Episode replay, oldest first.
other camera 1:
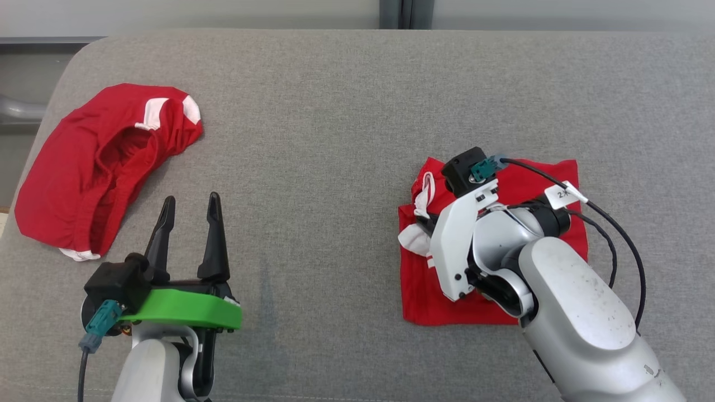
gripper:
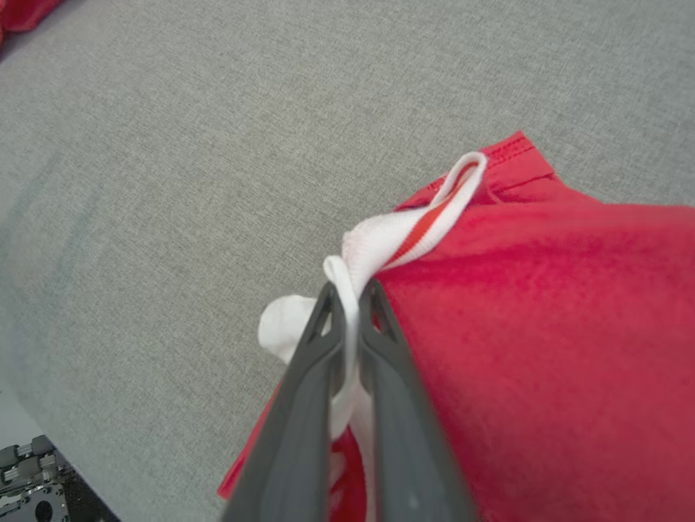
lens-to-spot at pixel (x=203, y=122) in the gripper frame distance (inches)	8.1
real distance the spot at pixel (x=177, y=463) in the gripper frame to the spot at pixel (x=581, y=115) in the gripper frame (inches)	10.3
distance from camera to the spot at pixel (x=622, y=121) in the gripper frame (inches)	6.6
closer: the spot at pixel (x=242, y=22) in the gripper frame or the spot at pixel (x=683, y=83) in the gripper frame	spot at pixel (x=683, y=83) in the gripper frame
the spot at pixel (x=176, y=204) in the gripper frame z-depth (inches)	7.7
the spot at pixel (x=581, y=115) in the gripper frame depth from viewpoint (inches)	6.7
